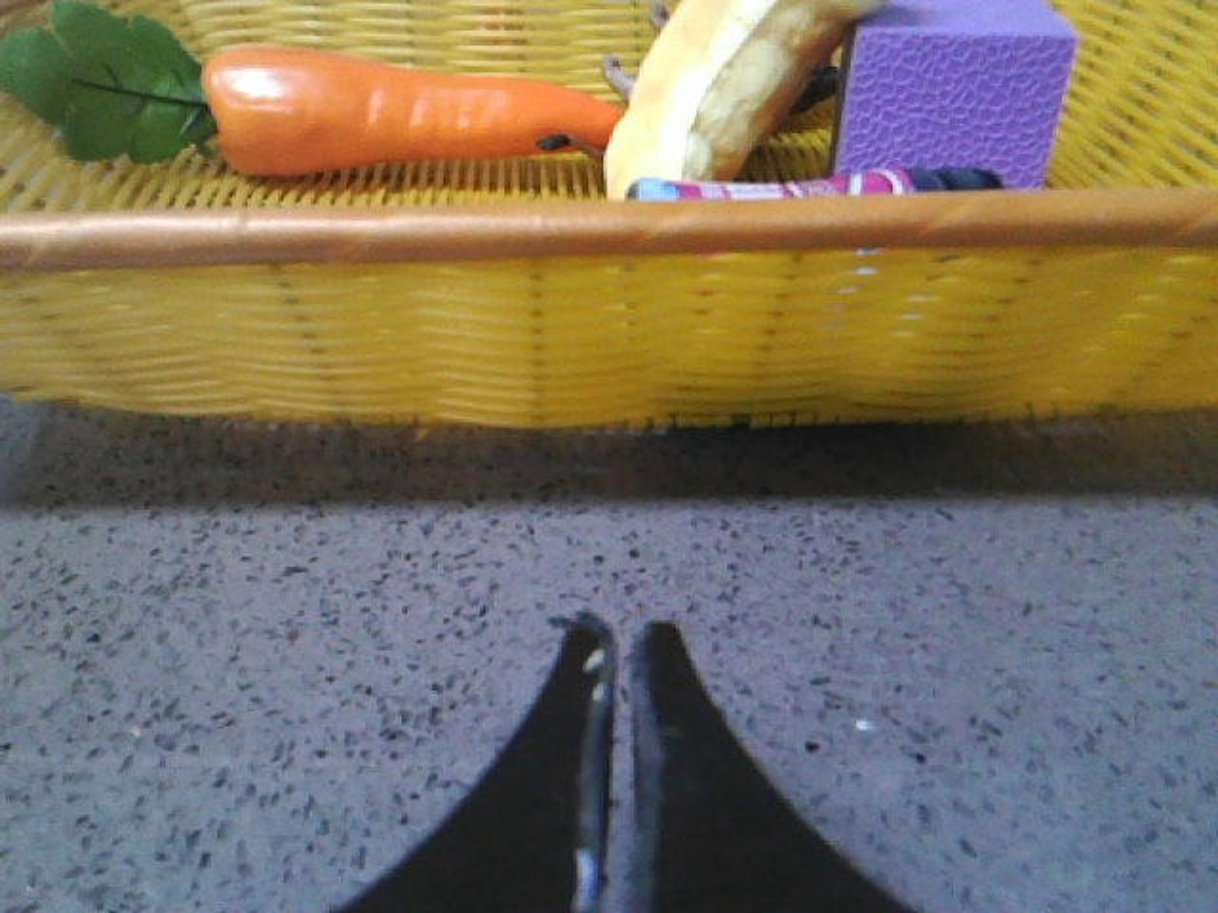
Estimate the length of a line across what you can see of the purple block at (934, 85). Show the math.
Real size ≈ 6.2 cm
Opposite edges: (843, 78), (1063, 96)
Apparent size = sqrt((1063 - 843)^2 + (96 - 78)^2) = 221 px
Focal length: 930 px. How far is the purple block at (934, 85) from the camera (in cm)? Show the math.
Depth = focal length * real size / apparent size = 930 * 6.2 / 221 = 26.1 cm
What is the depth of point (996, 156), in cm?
28.0
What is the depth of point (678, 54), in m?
0.296
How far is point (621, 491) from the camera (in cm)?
20.9
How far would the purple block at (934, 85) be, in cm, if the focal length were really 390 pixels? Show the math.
Depth = focal length * real size / apparent size = 390 * 6.2 / 221 = 10.9 cm
